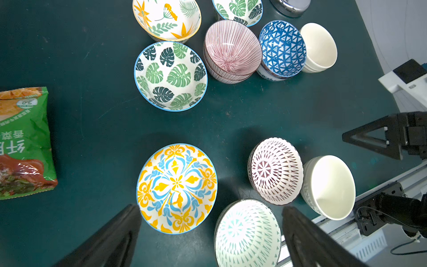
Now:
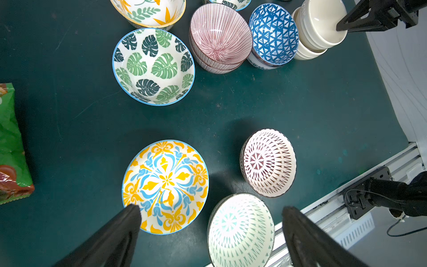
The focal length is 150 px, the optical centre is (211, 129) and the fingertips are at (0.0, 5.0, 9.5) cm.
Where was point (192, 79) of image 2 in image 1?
[204, 88]
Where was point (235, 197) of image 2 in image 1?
[242, 202]
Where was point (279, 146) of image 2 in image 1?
[287, 155]
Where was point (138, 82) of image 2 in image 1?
[155, 89]
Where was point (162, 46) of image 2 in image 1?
[177, 58]
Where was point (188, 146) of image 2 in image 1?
[199, 151]
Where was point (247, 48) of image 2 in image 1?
[256, 60]
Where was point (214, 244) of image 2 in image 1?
[220, 249]
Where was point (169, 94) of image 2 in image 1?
[182, 101]
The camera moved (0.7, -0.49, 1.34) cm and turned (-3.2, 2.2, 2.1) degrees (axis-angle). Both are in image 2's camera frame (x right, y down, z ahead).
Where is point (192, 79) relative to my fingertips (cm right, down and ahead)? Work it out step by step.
In image 1: (204, 88)
Lens distortion: small
With the camera's turn undone = (204, 88) rotated by (3.2, -2.2, -2.1) degrees = (196, 79)
Disparity in x = 196 - 192 = 4 px, too small to triangulate
Depth ≈ 24.4 cm
Right of the camera ≈ -3.1 cm
Down from the camera ≈ -7.6 cm
Offset = (right, down, depth) - fingertips = (-3.1, -7.6, 24.4) - (0.0, 5.0, 9.5) = (-3.1, -12.6, 14.9) cm
If I closed now, would that point be between the fingertips? no
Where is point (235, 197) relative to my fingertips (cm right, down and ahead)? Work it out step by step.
In image 1: (242, 202)
Lens distortion: small
With the camera's turn undone = (242, 202) rotated by (3.2, -2.2, -2.1) degrees = (238, 190)
Disparity in y = 190 - 197 = -7 px, too small to triangulate
Depth ≈ 23.8 cm
Right of the camera ≈ 3.8 cm
Down from the camera ≈ 10.1 cm
Offset = (right, down, depth) - fingertips = (3.8, 10.1, 23.8) - (0.0, 5.0, 9.5) = (3.8, 5.1, 14.3) cm
If I closed now, would that point be between the fingertips? no
